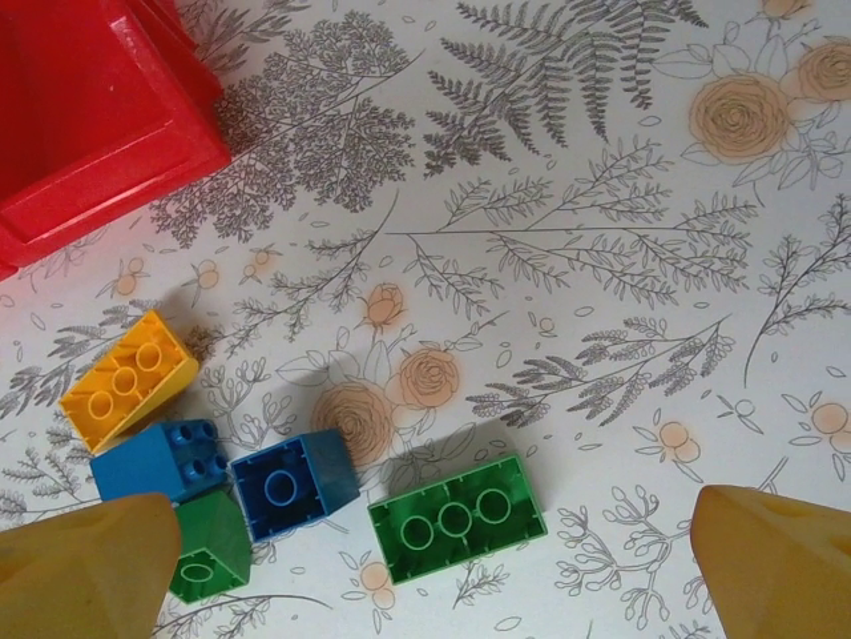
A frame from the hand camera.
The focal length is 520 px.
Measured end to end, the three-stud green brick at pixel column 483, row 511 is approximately 0.063 m.
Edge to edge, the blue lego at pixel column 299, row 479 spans 0.031 m.
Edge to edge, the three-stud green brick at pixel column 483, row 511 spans 0.031 m.
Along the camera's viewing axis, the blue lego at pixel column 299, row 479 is 0.196 m out.
